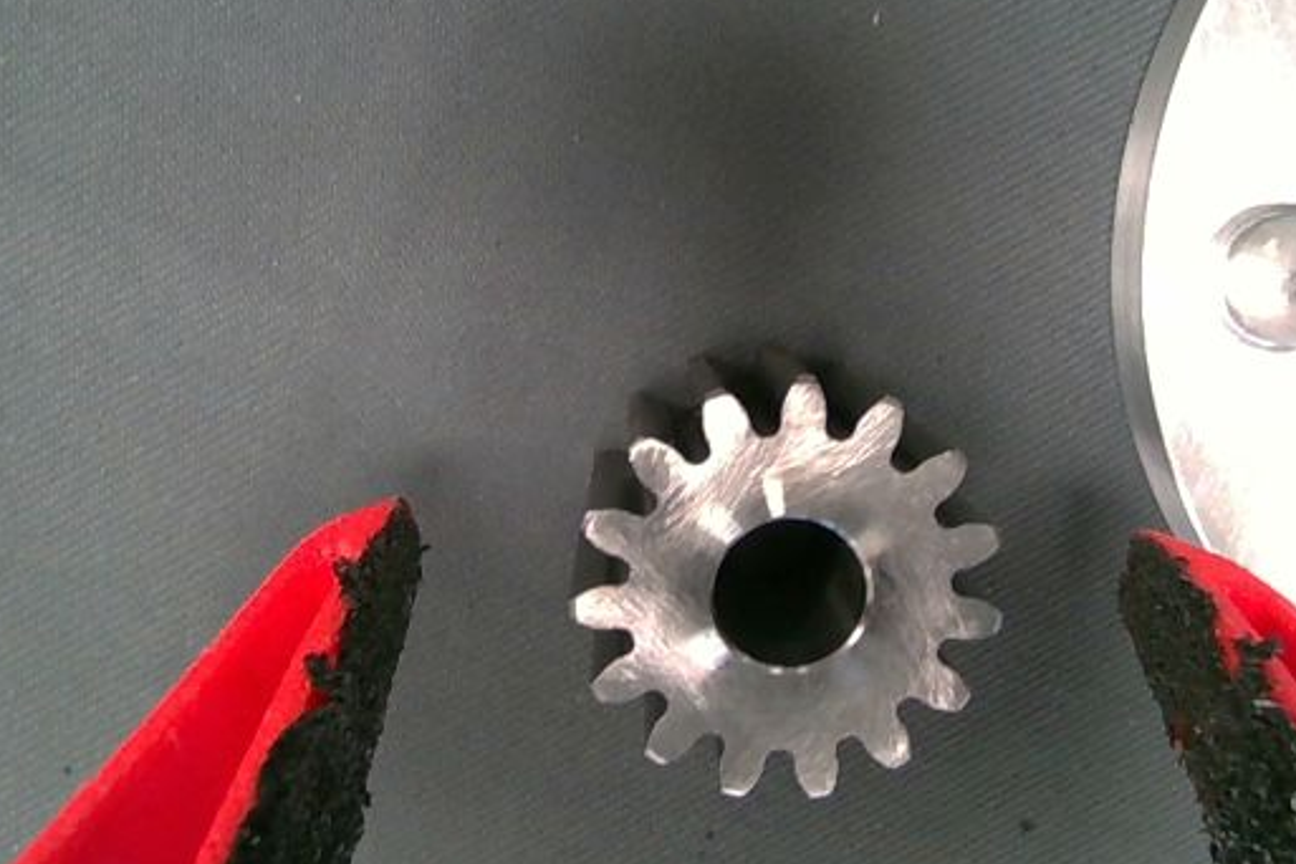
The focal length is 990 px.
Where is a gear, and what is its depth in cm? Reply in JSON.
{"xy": [784, 607], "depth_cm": 9.7}
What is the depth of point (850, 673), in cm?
9.3
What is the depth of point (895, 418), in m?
0.10
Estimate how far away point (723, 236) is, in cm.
11.6
